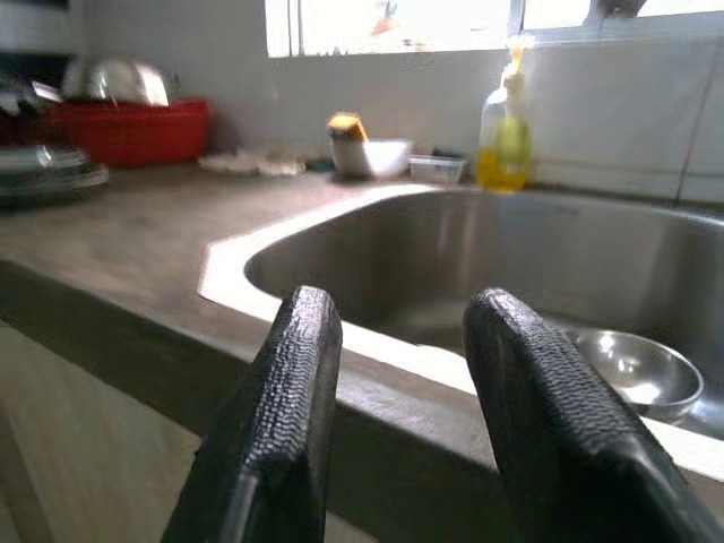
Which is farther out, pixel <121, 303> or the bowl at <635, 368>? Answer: The bowl at <635, 368>.
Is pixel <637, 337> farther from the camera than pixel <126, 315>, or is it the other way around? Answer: Pixel <637, 337>.
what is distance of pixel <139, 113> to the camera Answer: 78.5 cm.
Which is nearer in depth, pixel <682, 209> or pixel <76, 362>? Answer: Pixel <76, 362>.
